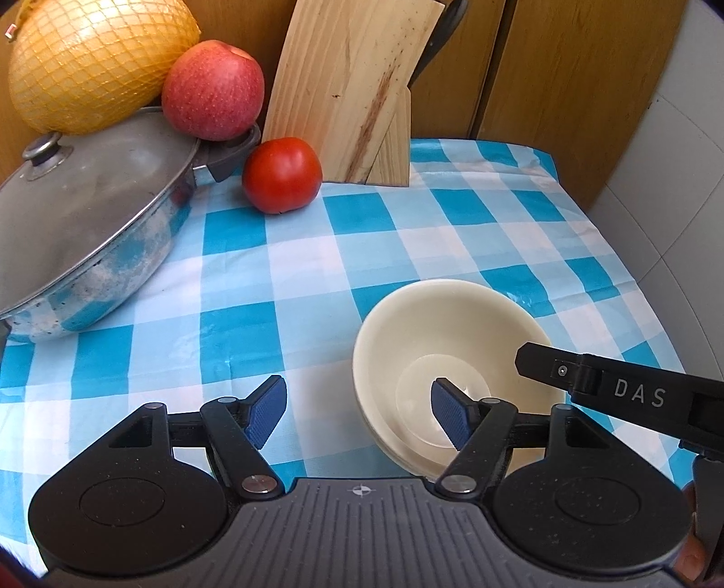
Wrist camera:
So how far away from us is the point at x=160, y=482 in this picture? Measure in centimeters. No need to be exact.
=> roughly 5 cm
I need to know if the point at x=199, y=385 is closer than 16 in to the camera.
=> yes
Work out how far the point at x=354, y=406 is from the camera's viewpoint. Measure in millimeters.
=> roughly 199 mm
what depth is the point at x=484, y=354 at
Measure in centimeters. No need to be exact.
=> roughly 18 cm
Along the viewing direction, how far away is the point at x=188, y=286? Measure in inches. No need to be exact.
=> roughly 9 in
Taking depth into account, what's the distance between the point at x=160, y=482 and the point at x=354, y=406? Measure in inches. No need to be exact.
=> roughly 6 in
